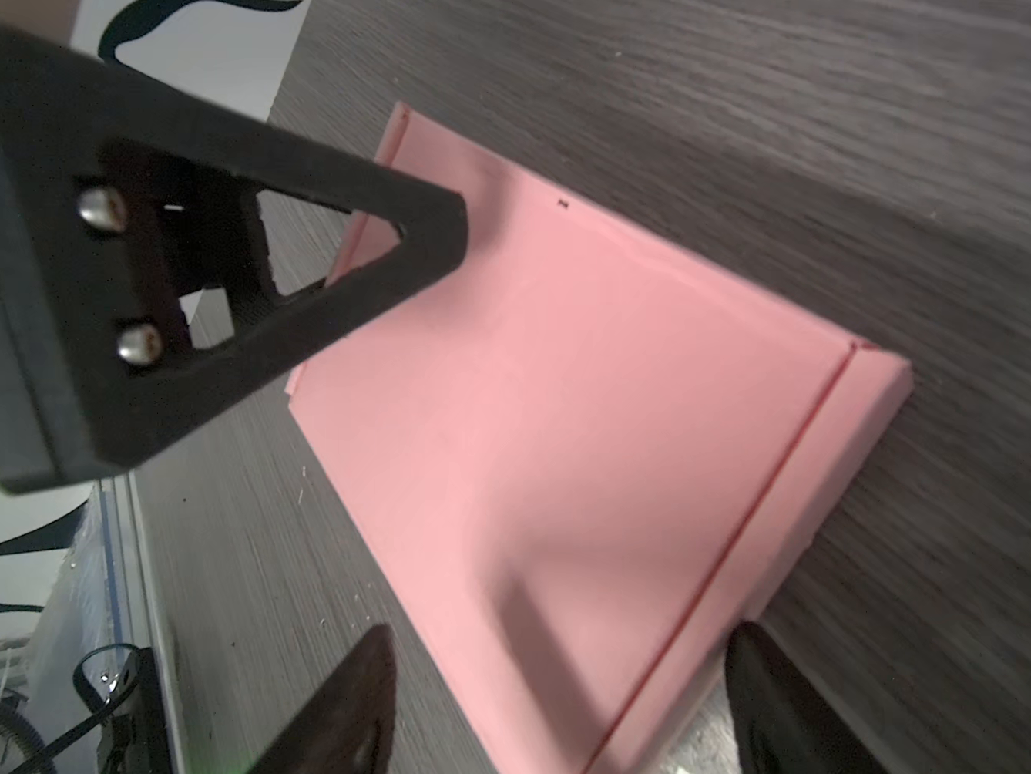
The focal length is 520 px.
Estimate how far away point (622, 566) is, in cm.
9.6
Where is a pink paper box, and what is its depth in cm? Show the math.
Position in the image: (594, 433)
Edges: (440, 668), (658, 238)
Apparent size = √((658 − 440)² + (668 − 238)²) = 482 px
Real size ≈ 10.0 cm
Distance = focal length × real size / apparent size = 520 × 10.0 / 482 = 10.8 cm
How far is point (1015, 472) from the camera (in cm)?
9.4
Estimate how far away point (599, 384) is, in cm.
10.4
